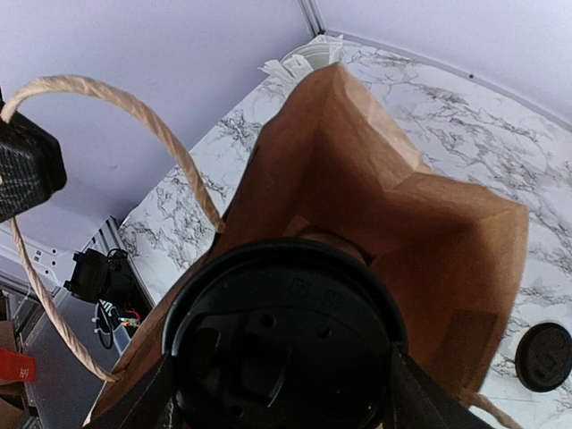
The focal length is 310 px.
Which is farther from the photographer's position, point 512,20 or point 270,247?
point 512,20

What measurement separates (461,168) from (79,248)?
0.821 metres

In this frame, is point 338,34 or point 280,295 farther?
point 338,34

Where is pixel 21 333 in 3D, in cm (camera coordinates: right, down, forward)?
(-75.1, 35.6, 63.6)

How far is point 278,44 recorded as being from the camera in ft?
2.351

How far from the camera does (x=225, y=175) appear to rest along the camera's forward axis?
0.590m

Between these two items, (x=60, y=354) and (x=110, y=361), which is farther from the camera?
(x=60, y=354)

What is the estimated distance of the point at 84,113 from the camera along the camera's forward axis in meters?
0.508

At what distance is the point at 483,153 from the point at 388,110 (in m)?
0.190

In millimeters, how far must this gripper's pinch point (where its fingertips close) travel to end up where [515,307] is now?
372

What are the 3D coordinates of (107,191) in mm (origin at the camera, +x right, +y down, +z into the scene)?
(-389, -46, 629)

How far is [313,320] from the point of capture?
88 mm

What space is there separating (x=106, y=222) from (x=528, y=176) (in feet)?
2.797

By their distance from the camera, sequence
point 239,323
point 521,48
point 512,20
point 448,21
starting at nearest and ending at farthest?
point 239,323
point 512,20
point 521,48
point 448,21

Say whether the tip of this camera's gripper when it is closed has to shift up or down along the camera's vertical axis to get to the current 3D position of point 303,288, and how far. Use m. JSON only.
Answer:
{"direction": "up", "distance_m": 0.029}

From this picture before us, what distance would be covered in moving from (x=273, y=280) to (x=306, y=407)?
42 mm

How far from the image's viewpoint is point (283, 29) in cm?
70.2

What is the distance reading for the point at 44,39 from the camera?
0.379m

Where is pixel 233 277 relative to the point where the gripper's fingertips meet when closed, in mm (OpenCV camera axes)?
(-15, -31, 0)

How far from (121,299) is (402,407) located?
1.807 ft

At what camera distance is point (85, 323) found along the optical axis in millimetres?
552

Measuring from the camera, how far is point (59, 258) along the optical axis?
1.270ft

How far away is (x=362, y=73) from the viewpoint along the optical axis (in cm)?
58.6

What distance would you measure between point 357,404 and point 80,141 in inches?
25.70

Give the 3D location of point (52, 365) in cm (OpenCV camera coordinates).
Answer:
(-54.2, 36.6, 53.8)

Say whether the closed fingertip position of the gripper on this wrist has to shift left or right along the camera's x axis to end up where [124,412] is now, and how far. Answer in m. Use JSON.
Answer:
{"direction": "left", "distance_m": 0.039}

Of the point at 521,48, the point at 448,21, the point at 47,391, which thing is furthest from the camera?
the point at 47,391
